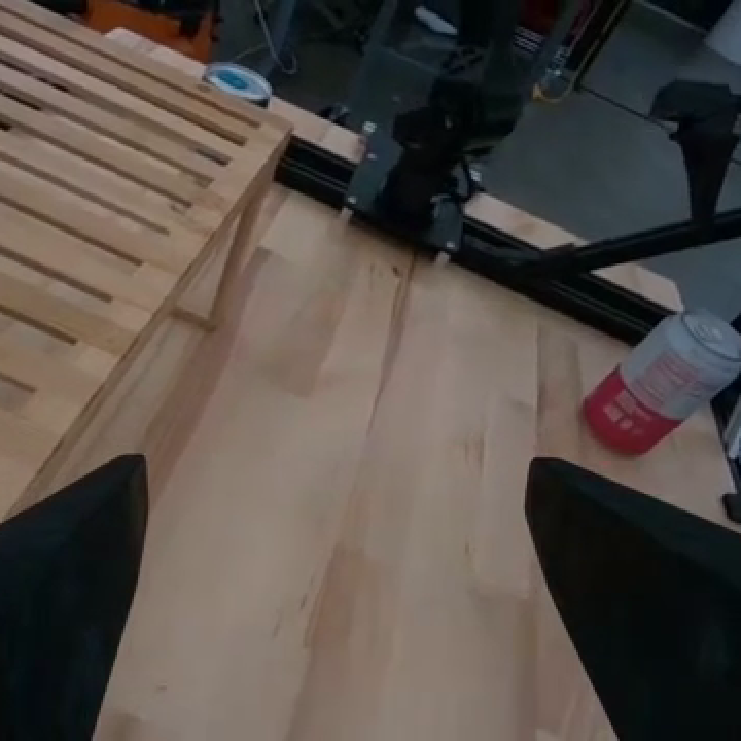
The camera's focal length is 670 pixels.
<question>Planning a pinch grasp: is the can at x=686, y=361 narrower than the 3 centimetres finger gap?
A) Yes
B) No</question>
<answer>B</answer>
<question>how long the can at x=686, y=361 in real life
A) 25.8 centimetres
B) 12.9 centimetres</question>
<answer>B</answer>
<question>If I'm looking through this camera, how far away is the can at x=686, y=361?
A) 48.7 centimetres
B) 23.1 centimetres</question>
<answer>A</answer>
